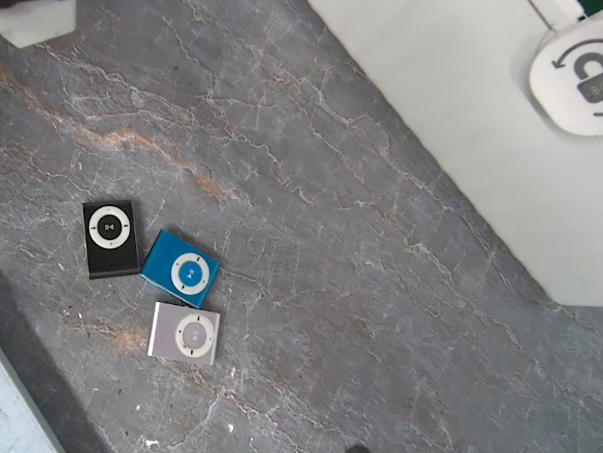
The actual distance between point x=182, y=320 and point x=444, y=390 is close to 19.1 cm.
The estimated distance from point x=128, y=102 to point x=570, y=131 is 23.3 cm.
The distance from point x=128, y=66 to point x=406, y=144 is 20.3 cm.
